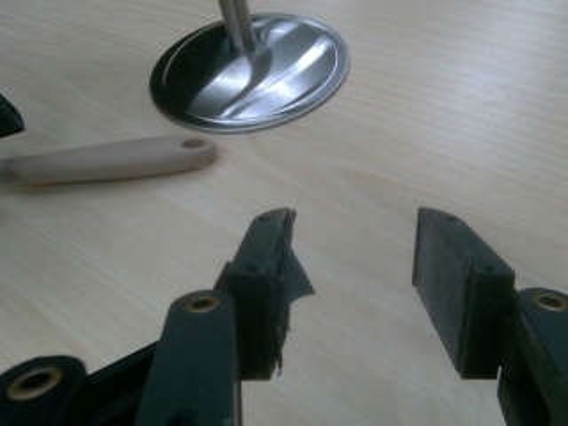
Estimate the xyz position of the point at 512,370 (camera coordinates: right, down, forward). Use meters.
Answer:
(0.041, 0.028, 0.065)

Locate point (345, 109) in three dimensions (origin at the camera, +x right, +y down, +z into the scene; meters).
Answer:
(0.041, -0.069, 0.253)

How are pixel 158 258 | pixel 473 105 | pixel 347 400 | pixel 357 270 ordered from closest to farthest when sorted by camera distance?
pixel 347 400 → pixel 357 270 → pixel 158 258 → pixel 473 105

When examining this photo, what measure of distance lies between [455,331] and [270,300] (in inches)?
1.48

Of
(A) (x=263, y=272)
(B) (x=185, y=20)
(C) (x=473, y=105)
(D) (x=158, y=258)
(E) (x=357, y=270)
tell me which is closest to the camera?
(A) (x=263, y=272)

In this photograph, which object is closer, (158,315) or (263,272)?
(263,272)

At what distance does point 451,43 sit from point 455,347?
0.27 meters

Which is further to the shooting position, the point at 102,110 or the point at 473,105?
the point at 102,110

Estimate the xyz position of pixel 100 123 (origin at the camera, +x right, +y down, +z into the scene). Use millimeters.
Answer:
(-126, -62, 279)

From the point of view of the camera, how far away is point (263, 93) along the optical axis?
267mm

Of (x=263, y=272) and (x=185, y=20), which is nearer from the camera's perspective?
(x=263, y=272)

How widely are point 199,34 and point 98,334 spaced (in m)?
0.24

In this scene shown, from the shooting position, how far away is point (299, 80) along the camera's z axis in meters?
0.27

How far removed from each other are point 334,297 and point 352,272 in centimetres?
1.5

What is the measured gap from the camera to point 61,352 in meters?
0.18

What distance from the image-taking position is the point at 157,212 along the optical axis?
22.5cm

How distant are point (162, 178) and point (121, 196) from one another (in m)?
0.03

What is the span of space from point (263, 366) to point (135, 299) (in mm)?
137

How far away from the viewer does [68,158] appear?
0.790 feet

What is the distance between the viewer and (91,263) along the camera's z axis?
21.1cm

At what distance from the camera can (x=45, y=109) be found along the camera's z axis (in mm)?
298

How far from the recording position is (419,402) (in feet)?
0.48

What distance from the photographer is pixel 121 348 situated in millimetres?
181
